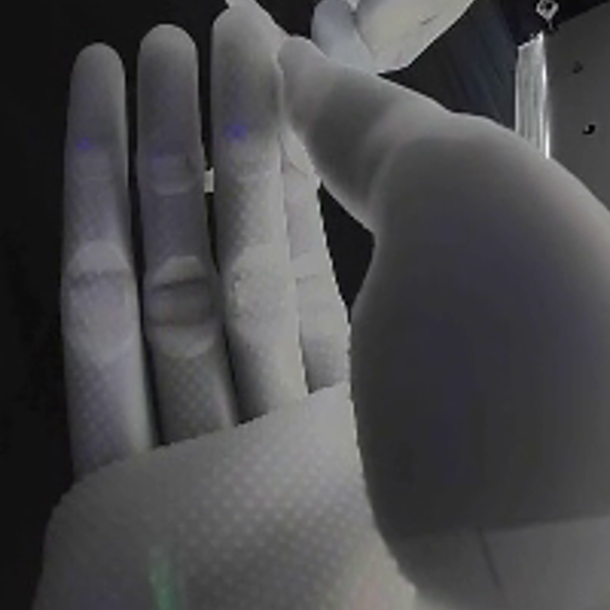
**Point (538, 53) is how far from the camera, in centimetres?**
Looks like 217.5 cm.

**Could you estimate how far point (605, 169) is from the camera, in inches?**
60.4 in, roughly.

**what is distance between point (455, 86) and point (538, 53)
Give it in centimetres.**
Estimated: 125.8 cm.

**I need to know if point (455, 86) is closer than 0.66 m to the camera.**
no

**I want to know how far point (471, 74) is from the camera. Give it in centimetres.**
Approximately 168.0 cm.

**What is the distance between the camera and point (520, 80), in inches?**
Looks like 86.4 in.

